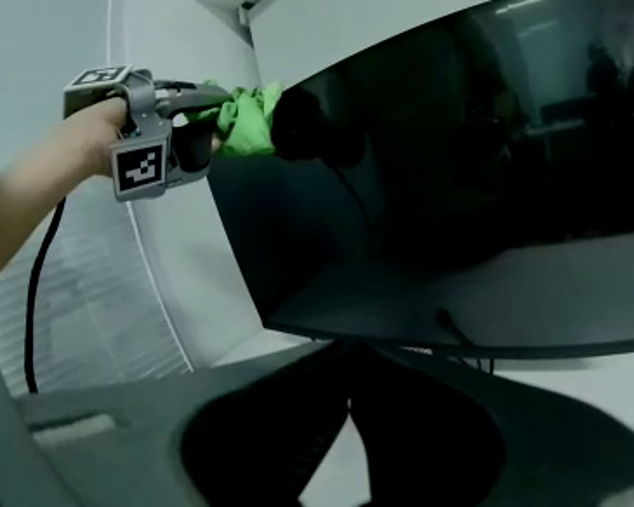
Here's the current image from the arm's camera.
From the camera's point of view, is the whole dark screen @ <523, 167> more than 40 cm away? Return a boolean. Answer: false
How much farther from the camera is point <209, 18> than point <254, 105>? Answer: 31.7 cm
Say the depth of the cloth @ <250, 115>. Answer: 29.5 cm
In this picture, how far from the camera is point <270, 179>? Answer: 34.4 cm
Distance from the whole dark screen @ <523, 167> to the cloth @ <250, 115>? Answer: 30.3 cm
Quick sanity check: point <311, 174> more than 70 cm out from the camera? Return a boolean. Answer: false
